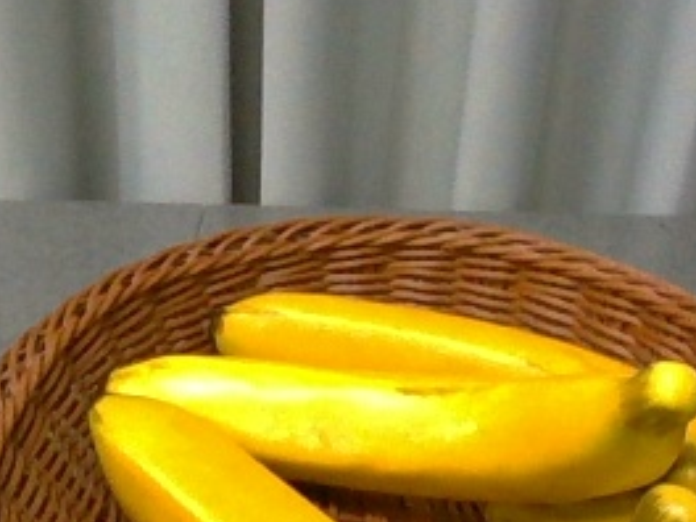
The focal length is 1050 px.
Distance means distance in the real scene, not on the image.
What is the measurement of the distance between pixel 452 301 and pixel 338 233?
0.176 ft

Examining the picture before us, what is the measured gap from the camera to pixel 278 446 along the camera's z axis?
0.343 meters

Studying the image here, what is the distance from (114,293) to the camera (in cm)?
37.4

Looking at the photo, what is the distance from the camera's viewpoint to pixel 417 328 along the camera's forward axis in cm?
39.3

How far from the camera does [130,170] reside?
67.6 centimetres

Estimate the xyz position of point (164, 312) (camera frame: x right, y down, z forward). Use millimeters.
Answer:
(-70, 19, 395)

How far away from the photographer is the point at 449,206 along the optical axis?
0.701 meters

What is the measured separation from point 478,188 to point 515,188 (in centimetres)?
2.3

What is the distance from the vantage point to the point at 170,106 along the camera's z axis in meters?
0.647

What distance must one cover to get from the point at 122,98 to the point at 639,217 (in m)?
0.326

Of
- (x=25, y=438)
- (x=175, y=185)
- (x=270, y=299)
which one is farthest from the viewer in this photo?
(x=175, y=185)

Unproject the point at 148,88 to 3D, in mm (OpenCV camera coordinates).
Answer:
(-122, -105, 646)

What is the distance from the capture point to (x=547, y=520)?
1.115 feet

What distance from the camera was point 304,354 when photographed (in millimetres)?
396

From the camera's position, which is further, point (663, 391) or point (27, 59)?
point (27, 59)

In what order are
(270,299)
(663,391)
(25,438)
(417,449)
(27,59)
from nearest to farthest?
1. (663,391)
2. (25,438)
3. (417,449)
4. (270,299)
5. (27,59)

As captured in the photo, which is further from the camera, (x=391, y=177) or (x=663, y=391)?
(x=391, y=177)

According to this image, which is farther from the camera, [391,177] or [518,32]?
[391,177]

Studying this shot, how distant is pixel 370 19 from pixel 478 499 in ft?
1.266

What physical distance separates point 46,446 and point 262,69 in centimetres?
37.2

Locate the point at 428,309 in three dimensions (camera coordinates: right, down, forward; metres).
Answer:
(0.030, 0.019, 0.407)

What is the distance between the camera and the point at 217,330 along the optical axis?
0.405m

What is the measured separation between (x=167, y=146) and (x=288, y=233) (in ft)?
0.823
